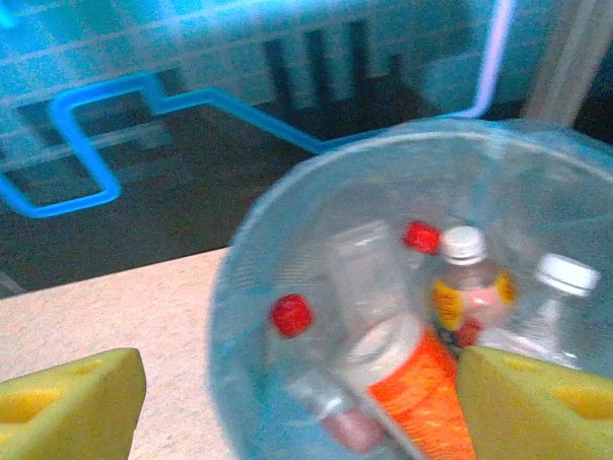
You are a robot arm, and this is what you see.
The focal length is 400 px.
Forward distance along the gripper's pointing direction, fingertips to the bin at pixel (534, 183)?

19 centimetres

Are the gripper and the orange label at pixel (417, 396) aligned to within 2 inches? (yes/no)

No

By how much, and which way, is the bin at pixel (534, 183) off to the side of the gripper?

Right 16 centimetres

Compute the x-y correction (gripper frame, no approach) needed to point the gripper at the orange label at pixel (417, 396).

Right 7 centimetres, down 11 centimetres

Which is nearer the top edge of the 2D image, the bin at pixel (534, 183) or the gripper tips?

The bin at pixel (534, 183)

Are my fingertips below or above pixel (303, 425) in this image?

Above

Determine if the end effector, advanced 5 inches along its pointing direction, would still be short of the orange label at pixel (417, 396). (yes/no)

No

